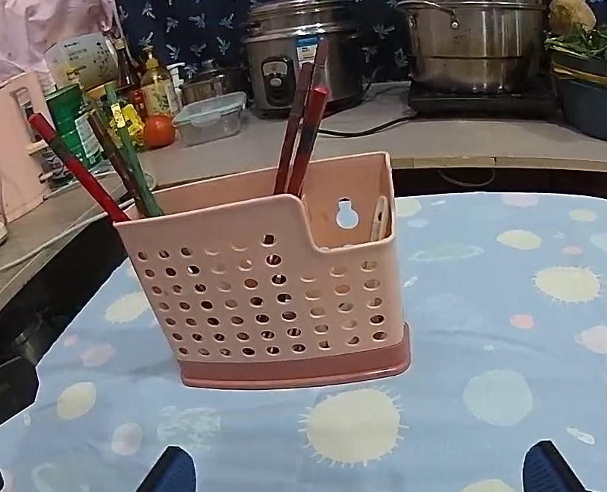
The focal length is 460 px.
1. What distance is the spot at (349, 178) from the camera at?
31.6cm
2. Give an estimate of the distance between the spot at (529, 101) and the spot at (164, 152).
71.9cm
3. I want to know how far the spot at (175, 350) is from the camera.
34.6cm
4. How far is the spot at (592, 96) from where the picture was taken?
60.8cm
5. Which of these is closer to the viewer: the spot at (529, 101) or the spot at (164, 152)?
The spot at (529, 101)
6. Measure the straight-line distance from the spot at (175, 350) to the spot at (592, 96).
69.3cm
7. Taking depth into account, what's the distance between the spot at (152, 166) and the spot at (49, 130)?
63.0cm
8. Which is the more faraway one, the spot at (49, 130) or the spot at (152, 166)?
The spot at (152, 166)
